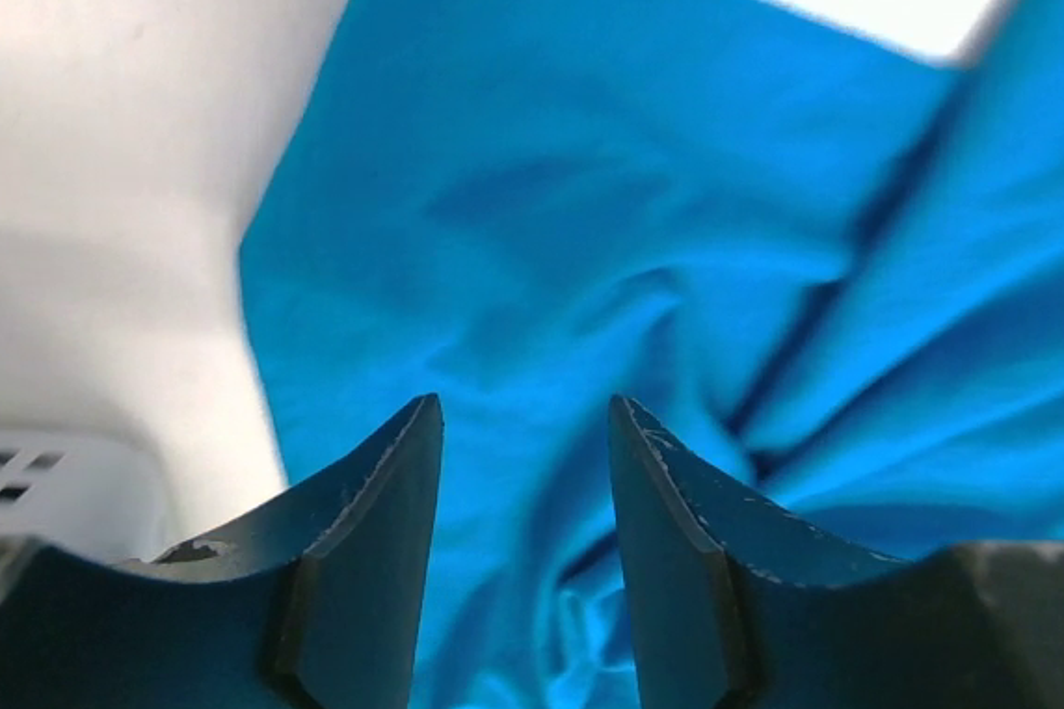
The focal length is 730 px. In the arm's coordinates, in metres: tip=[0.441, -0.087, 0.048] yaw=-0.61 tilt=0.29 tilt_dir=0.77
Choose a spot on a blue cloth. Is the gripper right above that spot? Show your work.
Blue cloth: pixel (583, 175)
Going straight down, the gripper lands at: (516, 333)
Gap right in the picture ≈ 0.015 m
Gap up in the picture ≈ 0.038 m
Picture right, in the arm's axes = (cos(yaw), sin(yaw)) = (cos(-0.61), sin(-0.61)) = (0.820, -0.573)
Picture up, in the arm's axes = (-sin(yaw), cos(yaw)) = (0.573, 0.820)
Move = gap right × picture right + gap up × picture up = 0.015 × (0.820, -0.573) + 0.038 × (0.573, 0.820) = (0.034, 0.023) m
Target = tip + move = (0.441, -0.087) + (0.034, 0.023) = (0.475, -0.064) m
Distance to move = √(0.034² + 0.023²) = 0.041 m
Lined up (within 0.02 m)? 0.041 ≥ 0.02, so no
